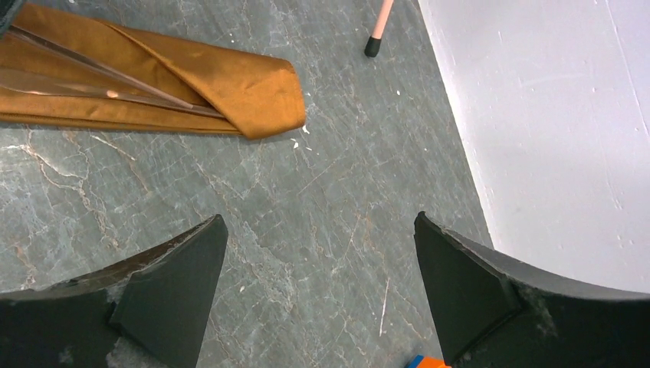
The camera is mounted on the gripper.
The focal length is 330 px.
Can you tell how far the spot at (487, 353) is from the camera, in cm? 8.5cm
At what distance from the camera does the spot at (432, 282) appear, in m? 0.126m
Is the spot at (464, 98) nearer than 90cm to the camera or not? Yep
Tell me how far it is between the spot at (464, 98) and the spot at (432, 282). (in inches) 22.2in
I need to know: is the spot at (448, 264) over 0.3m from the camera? Nope
